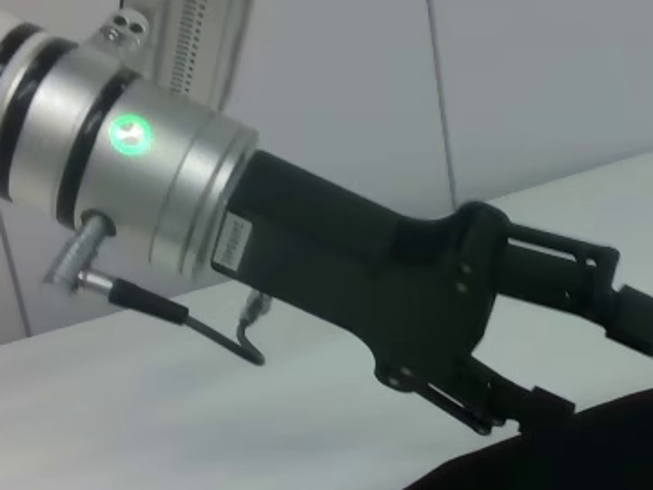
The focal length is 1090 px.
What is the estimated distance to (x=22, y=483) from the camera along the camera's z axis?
522 millimetres

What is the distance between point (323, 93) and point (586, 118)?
0.30 meters

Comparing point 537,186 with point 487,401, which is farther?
point 537,186

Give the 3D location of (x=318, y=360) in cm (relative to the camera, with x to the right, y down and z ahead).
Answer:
(-0.5, 6.6, 63.0)

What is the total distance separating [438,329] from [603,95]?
77.4 cm

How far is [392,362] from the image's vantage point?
398 millimetres

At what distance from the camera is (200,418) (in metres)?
0.57

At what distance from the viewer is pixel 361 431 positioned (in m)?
0.51

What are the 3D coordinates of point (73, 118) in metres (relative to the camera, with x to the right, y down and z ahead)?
(-0.085, -0.042, 0.381)

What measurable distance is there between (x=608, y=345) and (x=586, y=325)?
0.04m

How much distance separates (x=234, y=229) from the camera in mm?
390

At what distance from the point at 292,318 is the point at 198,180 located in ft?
1.17

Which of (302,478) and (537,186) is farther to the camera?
(537,186)

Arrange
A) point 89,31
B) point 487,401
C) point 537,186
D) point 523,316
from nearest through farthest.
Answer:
point 487,401
point 523,316
point 89,31
point 537,186

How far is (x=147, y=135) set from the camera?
385 mm

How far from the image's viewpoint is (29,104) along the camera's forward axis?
380mm

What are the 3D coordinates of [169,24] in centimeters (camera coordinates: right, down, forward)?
(-5.7, -8.1, 41.9)

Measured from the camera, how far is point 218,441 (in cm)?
53.2

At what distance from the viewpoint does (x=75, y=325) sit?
808 millimetres

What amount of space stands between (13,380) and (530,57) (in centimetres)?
58.9

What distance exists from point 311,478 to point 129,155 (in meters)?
0.17

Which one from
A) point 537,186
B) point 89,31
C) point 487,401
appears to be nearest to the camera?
point 487,401
